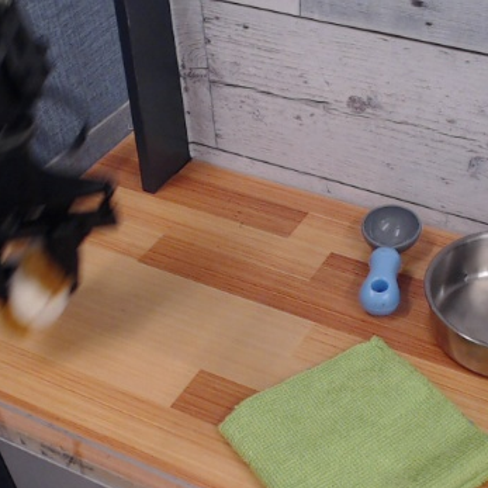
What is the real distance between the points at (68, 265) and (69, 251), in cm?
1.1
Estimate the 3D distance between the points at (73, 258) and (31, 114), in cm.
8.3
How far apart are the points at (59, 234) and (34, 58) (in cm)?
9.2
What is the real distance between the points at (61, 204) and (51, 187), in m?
0.011
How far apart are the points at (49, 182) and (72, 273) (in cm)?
5.2
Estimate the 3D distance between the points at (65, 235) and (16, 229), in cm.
2.6
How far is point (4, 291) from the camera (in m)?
0.469
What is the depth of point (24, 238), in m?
0.451
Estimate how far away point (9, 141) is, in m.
0.390
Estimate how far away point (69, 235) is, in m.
0.446
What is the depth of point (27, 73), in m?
0.380
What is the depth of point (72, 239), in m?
0.449
